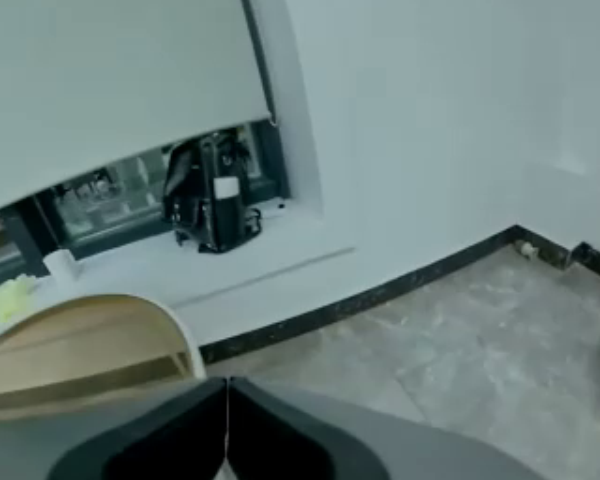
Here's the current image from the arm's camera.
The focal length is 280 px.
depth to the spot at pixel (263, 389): 3.7 inches
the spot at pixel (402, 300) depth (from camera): 40.3 inches
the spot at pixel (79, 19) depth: 18.5 inches
